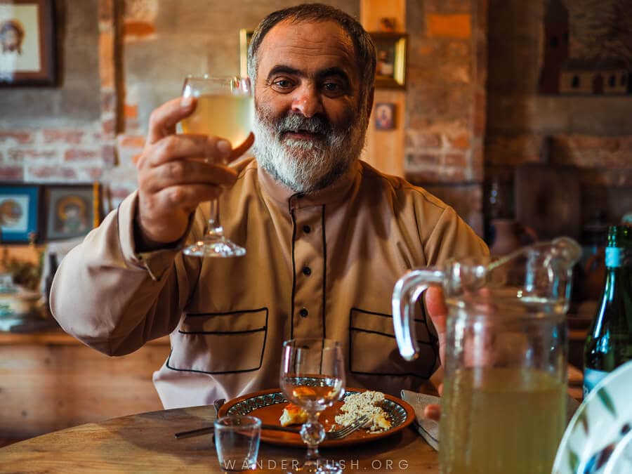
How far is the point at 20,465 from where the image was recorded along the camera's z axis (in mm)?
833

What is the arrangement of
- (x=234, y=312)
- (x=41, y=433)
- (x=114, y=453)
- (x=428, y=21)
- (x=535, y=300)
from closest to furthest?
(x=535, y=300) → (x=114, y=453) → (x=234, y=312) → (x=41, y=433) → (x=428, y=21)

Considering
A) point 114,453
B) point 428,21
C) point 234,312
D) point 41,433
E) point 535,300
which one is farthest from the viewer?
point 428,21

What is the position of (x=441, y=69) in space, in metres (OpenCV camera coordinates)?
(0.72, -0.96, 3.64)

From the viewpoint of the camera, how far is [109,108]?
3.79 m

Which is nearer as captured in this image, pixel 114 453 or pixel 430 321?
pixel 114 453

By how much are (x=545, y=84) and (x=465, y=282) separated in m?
3.62

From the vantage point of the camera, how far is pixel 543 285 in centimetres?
62

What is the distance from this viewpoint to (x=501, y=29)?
12.7 feet

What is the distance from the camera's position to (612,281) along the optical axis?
3.26 ft

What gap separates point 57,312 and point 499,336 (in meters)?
0.85

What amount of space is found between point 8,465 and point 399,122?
306cm

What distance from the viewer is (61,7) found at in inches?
151

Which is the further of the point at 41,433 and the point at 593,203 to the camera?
the point at 593,203

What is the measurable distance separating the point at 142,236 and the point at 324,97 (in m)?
0.63

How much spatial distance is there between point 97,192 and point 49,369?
1405mm

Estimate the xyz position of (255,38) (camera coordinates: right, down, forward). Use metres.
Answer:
(-0.15, -0.48, 1.54)

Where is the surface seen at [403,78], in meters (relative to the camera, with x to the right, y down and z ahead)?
(0.49, -0.89, 3.58)

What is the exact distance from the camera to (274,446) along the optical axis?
889mm

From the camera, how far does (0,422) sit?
2684 mm

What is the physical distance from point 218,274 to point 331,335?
0.28 metres

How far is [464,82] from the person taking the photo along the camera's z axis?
3.66 metres

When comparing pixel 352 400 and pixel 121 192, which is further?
pixel 121 192
